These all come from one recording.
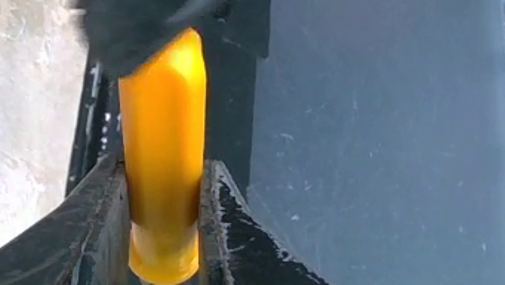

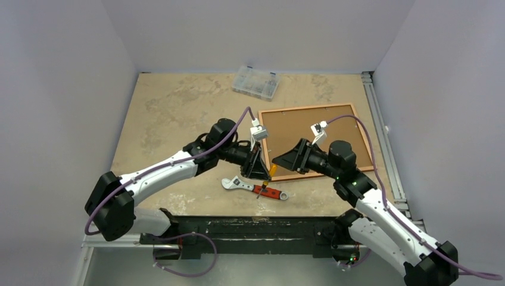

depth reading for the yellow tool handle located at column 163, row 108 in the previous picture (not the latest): 0.11 m
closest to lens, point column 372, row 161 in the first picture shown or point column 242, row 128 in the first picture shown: point column 242, row 128 in the first picture shown
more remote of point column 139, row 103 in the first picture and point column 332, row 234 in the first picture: point column 332, row 234 in the first picture
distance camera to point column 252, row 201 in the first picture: 0.43 m
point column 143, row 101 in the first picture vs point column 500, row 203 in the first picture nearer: point column 143, row 101 in the first picture
